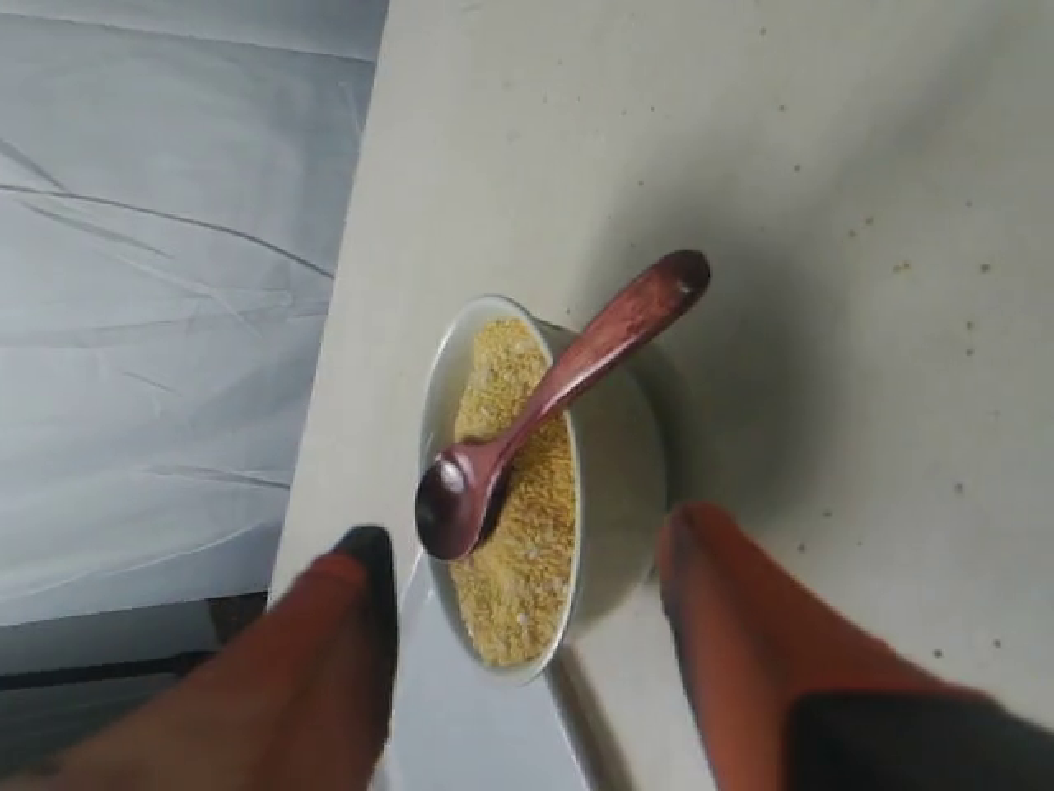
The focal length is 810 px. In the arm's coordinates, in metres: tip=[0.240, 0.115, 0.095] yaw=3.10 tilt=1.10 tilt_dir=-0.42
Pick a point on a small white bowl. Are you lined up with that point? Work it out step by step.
Small white bowl: at (616, 449)
Going straight down, the gripper lands at: (989, 522)
Gap right in the image: about -0.086 m
Gap up in the image: about 0.006 m
Image right, in the arm's axes = (cos(yaw), sin(yaw)) = (cos(3.10), sin(3.10)) = (-0.999, 0.042)
Image up, in the arm's axes = (-sin(yaw), cos(yaw)) = (-0.042, -0.999)
Move = gap right * image right + gap up * image up = -0.086 * (-0.999, 0.042) + 0.006 * (-0.042, -0.999) = (0.086, -0.010) m
Target = tip + move = (0.240, 0.115) + (0.086, -0.010) = (0.326, 0.105) m
Distance to move = sqrt(0.086^2 + (-0.010)^2) = 0.087 m
Lined up (within 0.02 m)? 0.087 >= 0.02, so no
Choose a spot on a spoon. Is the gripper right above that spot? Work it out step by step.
Spoon: at (463, 490)
Going straight down, the gripper lands at: (989, 522)
Gap right in the image: about -0.150 m
Gap up in the image: about -0.015 m (measured parallel to the ground, though from here the point appears above the landing spot)
Image right, in the arm's axes = (cos(yaw), sin(yaw)) = (cos(3.10), sin(3.10)) = (-0.999, 0.042)
Image up, in the arm's axes = (-sin(yaw), cos(yaw)) = (-0.042, -0.999)
Move = gap right * image right + gap up * image up = -0.150 * (-0.999, 0.042) + (-0.015) * (-0.042, -0.999) = (0.150, 0.009) m
Target = tip + move = (0.240, 0.115) + (0.150, 0.009) = (0.390, 0.124) m
Distance to move = sqrt(0.150^2 + 0.009^2) = 0.150 m
Lined up (within 0.02 m)? 0.150 >= 0.02, so no
